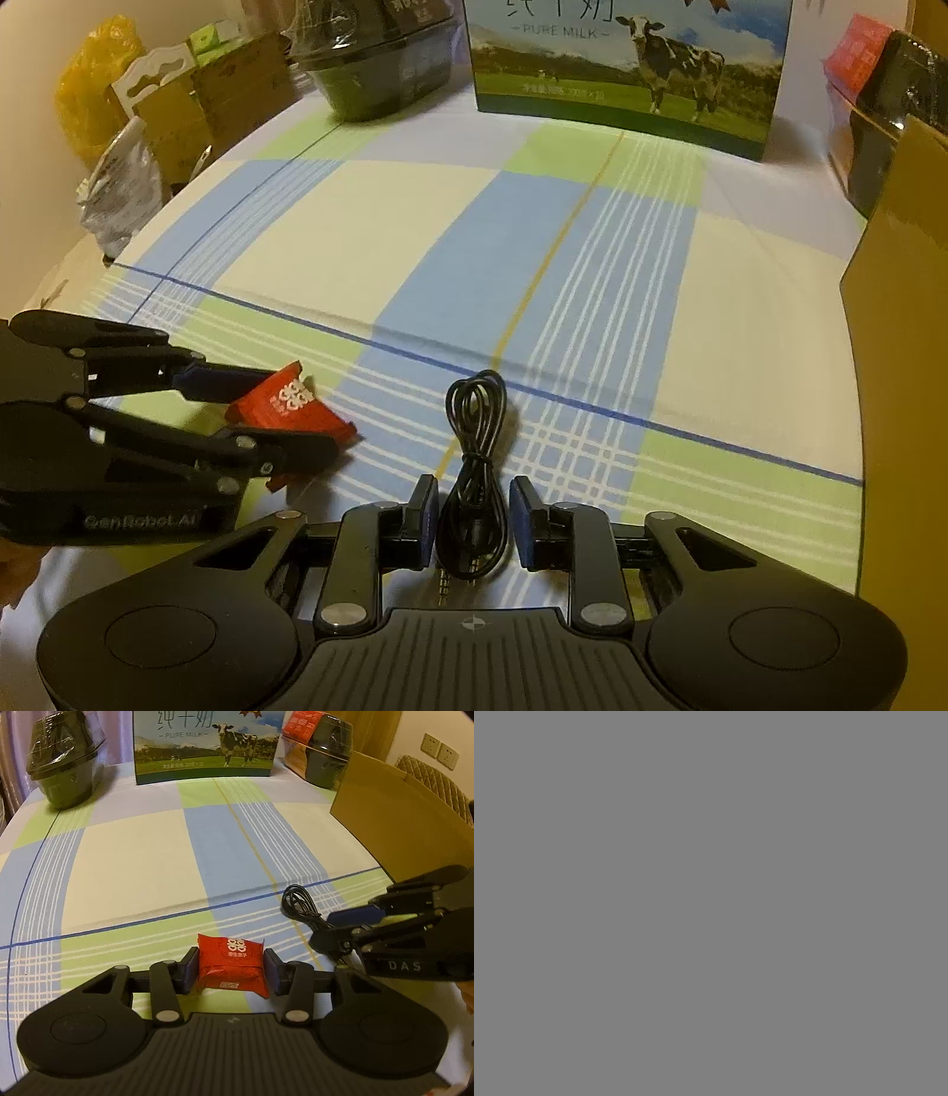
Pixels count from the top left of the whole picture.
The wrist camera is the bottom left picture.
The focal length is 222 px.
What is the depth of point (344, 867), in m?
0.265
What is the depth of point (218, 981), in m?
0.141
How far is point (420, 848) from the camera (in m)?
0.206
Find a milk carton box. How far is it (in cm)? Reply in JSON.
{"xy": [204, 743], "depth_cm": 31.8}
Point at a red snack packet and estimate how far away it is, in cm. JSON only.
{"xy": [233, 966], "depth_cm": 13.9}
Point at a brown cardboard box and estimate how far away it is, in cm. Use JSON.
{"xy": [394, 817], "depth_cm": 23.3}
